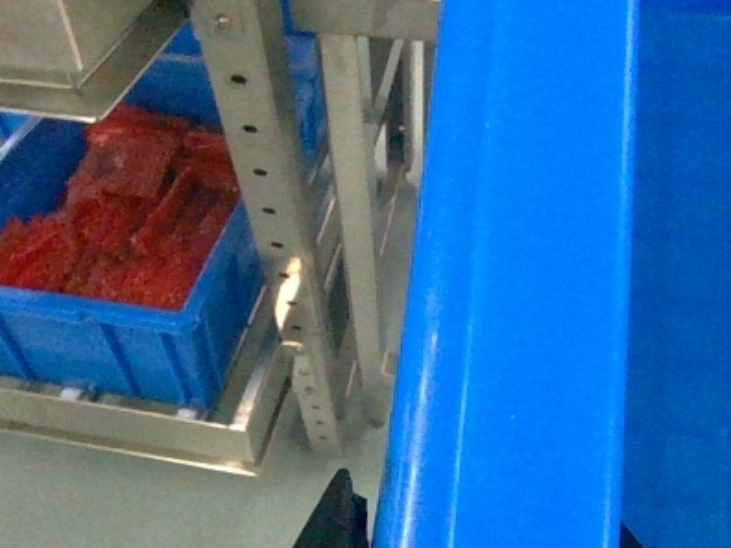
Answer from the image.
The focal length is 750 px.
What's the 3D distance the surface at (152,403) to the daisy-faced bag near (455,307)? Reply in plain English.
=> The camera can't see the daisy-faced bag from here.
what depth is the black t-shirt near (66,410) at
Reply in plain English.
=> I don't see a black t-shirt.
